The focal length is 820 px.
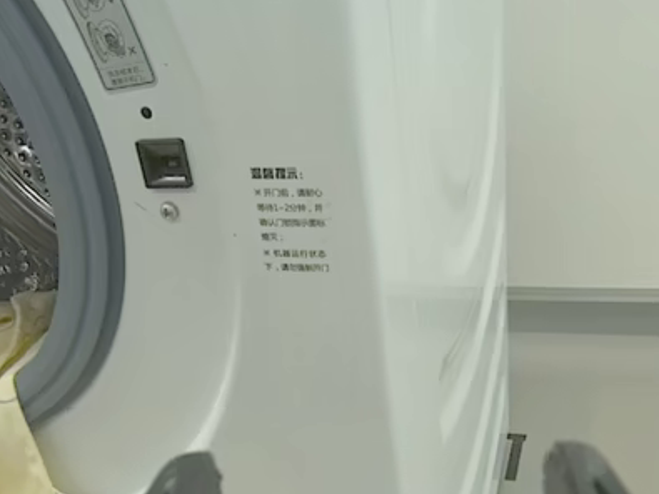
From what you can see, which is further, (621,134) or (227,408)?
(621,134)

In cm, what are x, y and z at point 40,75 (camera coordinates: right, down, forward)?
(-12.3, -7.2, 37.5)

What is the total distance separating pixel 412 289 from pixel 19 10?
210 mm

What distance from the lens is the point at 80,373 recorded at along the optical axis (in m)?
0.45

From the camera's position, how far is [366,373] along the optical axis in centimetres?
37.6

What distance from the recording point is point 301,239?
35.5 centimetres

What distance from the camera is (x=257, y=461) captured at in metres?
0.42

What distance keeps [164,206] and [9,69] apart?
0.09 m

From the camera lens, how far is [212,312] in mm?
406

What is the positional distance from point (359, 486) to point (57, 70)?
238 mm

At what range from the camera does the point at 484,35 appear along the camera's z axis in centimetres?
59.1

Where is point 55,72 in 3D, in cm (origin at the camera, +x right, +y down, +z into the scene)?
(-11.6, -7.3, 37.4)

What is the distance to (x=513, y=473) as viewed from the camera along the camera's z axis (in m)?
0.84

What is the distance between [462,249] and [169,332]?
219mm

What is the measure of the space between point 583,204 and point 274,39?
711 mm

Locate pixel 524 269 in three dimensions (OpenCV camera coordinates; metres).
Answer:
(0.242, 0.029, 1.008)

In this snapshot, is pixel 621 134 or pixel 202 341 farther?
pixel 621 134

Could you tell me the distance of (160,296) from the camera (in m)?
0.42

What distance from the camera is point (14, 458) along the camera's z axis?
48.3 centimetres

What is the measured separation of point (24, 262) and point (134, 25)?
17.34 inches
